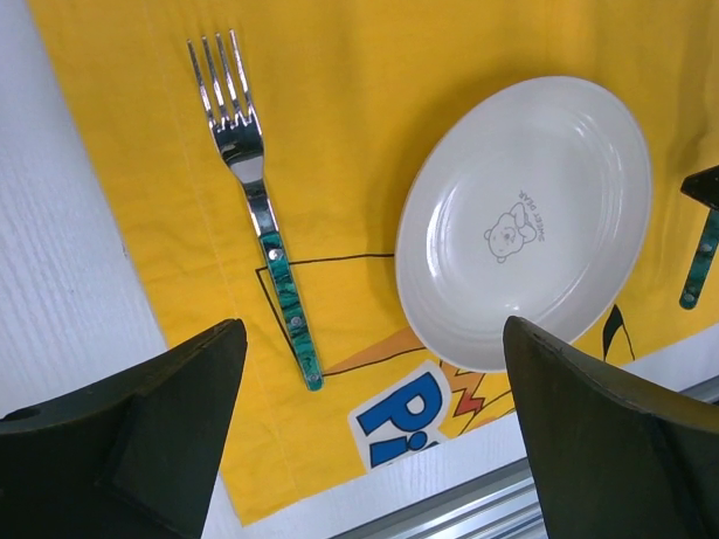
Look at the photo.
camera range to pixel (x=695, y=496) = 59 millimeters.
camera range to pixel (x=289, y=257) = 269 millimeters.
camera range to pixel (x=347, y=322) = 299 millimeters.
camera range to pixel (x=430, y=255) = 293 millimeters.
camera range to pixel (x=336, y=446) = 336 millimeters.
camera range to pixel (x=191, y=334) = 267 millimeters.
